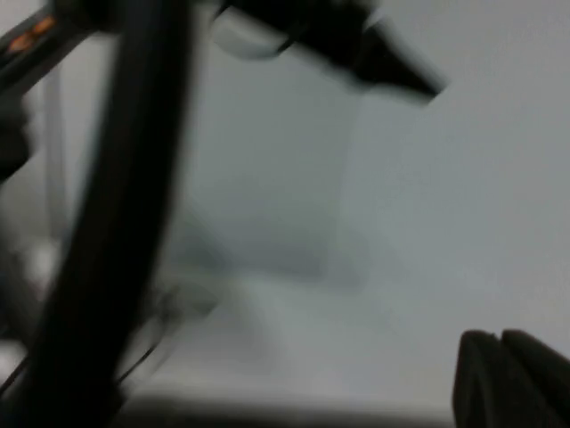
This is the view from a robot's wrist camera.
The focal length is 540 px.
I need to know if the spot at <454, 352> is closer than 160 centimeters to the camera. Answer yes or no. yes
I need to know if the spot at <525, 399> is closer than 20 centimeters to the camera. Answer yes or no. yes
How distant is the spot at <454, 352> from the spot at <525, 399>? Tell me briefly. Around 96.3 centimeters.
